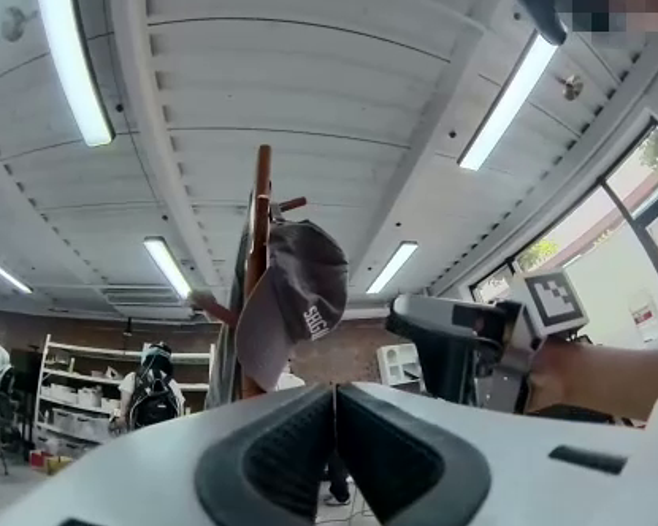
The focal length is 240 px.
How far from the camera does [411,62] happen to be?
48.72 inches

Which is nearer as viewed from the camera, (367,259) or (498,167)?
(498,167)

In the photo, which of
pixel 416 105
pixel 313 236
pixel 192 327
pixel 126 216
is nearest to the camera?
pixel 313 236

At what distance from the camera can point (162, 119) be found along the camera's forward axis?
52.32 inches

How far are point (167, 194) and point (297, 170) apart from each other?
110.1 cm

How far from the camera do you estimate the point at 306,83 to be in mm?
1331

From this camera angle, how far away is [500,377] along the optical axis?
16.5 cm

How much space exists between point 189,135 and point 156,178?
42.9 cm

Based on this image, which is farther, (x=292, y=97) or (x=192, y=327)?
(x=192, y=327)

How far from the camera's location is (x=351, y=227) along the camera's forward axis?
8.721 feet

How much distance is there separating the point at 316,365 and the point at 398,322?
12.422ft

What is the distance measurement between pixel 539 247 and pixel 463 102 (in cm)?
265.5

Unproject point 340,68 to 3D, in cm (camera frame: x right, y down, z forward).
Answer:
(6.1, -121.8, 126.7)

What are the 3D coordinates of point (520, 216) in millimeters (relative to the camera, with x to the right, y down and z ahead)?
(2502, -633, 2593)

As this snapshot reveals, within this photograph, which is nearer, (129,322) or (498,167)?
(498,167)

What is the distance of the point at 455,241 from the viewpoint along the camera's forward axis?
3172 mm

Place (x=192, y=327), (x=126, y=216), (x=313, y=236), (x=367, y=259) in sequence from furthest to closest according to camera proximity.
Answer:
(x=192, y=327) → (x=367, y=259) → (x=126, y=216) → (x=313, y=236)

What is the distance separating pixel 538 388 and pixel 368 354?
4098mm

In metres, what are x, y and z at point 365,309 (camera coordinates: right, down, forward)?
(0.626, 0.807, 4.028)

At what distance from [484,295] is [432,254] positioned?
4.435 ft

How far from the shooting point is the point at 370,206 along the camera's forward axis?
94.67 inches

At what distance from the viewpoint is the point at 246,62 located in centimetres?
116.6

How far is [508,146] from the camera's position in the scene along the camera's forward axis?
180.9 cm
